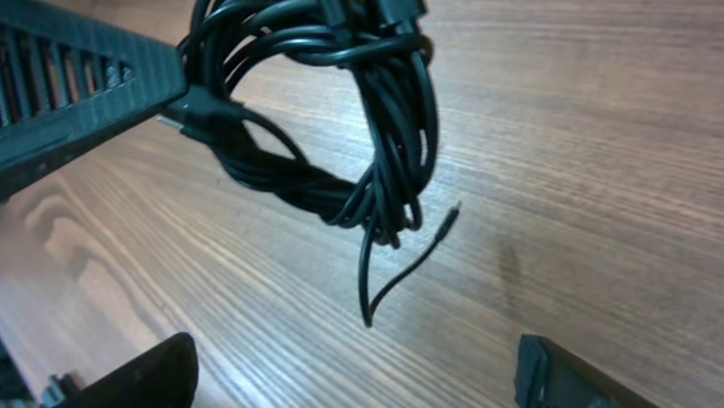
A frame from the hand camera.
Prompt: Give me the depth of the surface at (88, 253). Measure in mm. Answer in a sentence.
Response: From the lens, the surface at (88, 253) is about 507 mm away.

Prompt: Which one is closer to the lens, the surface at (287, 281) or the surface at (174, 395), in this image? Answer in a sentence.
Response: Of the two, the surface at (287, 281) and the surface at (174, 395), the one nearest the camera is the surface at (174, 395).

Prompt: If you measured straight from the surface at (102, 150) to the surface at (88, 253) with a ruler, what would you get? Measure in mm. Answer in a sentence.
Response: As the crow flies, the surface at (102, 150) to the surface at (88, 253) is 143 mm.

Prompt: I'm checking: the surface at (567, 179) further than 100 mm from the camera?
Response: Yes

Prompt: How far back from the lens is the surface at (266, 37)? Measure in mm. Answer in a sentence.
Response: Relative to the camera, the surface at (266, 37) sits at a depth of 126 mm.

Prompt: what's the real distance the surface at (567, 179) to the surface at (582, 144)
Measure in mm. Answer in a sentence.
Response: distance from the surface at (567, 179) to the surface at (582, 144) is roughly 24 mm

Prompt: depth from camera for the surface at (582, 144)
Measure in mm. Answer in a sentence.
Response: The camera sees the surface at (582, 144) at a depth of 246 mm.

